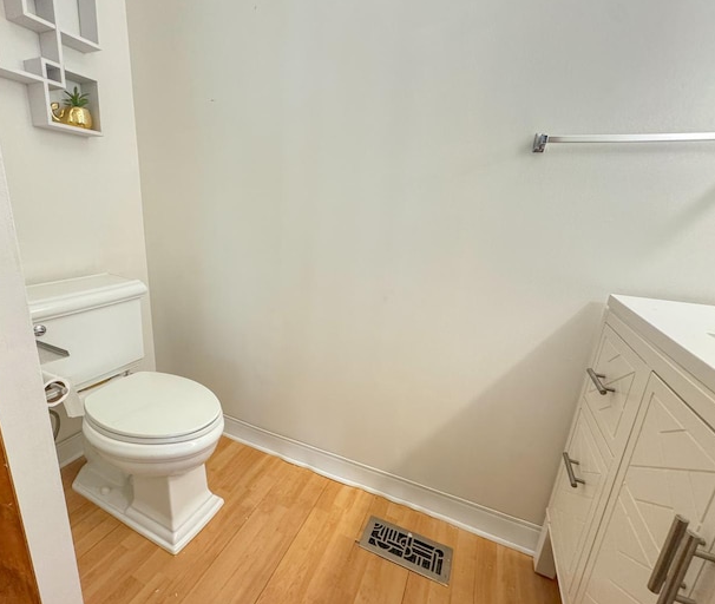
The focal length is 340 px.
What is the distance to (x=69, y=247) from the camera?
4.57 feet

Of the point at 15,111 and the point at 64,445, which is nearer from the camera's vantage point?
the point at 15,111

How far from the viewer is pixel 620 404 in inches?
29.3

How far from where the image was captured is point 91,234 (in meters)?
1.46

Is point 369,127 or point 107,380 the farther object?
point 107,380

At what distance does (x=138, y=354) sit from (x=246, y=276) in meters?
0.56

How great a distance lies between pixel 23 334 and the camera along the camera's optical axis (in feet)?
1.68

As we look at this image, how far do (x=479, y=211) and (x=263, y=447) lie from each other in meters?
1.44

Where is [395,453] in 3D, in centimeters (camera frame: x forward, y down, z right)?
(137, 62, 16)

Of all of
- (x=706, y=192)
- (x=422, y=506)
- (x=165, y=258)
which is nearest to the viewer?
(x=706, y=192)

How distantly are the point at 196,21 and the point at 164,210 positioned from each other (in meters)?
0.76

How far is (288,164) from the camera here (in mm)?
1280

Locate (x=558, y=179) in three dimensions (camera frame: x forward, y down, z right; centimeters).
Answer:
(97, -36, 59)

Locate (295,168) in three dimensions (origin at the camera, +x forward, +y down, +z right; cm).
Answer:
(127, -50, -23)

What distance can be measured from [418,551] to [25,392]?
4.10 feet

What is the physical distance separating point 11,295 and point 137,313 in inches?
40.4

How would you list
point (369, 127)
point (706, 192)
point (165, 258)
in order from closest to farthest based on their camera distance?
1. point (706, 192)
2. point (369, 127)
3. point (165, 258)

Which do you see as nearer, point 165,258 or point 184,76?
point 184,76

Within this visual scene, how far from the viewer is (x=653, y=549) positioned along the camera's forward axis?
55cm

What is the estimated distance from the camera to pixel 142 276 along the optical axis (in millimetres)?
1685

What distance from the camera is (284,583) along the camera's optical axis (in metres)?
1.08

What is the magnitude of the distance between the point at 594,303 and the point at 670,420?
51 cm

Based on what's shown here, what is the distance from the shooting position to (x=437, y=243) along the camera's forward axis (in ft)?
3.73
